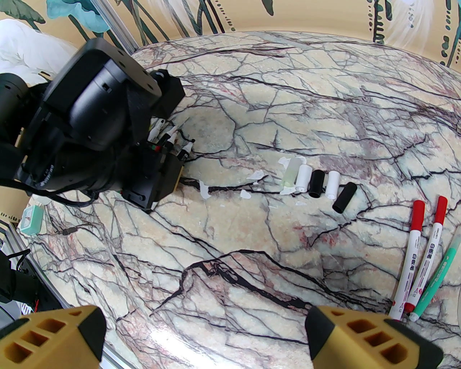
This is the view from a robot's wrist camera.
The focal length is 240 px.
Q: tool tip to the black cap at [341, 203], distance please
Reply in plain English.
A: Approximately 21.1 cm.
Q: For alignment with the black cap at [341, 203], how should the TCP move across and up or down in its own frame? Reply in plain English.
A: It's 14.7 cm right and 4.1 cm down in the gripper's frame.
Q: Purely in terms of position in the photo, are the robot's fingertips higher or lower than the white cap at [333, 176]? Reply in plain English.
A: In the photo, the robot's fingertips appear lower than the white cap at [333, 176].
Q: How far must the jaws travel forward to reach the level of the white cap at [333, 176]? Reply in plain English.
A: 17.4 cm from the fingertips.
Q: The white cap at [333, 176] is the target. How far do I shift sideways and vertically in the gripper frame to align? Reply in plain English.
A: In the gripper's own frame, pointing the fingers straight at the white cap at [333, 176] calls for a shift of 14.4 cm right and 2.1 cm down.
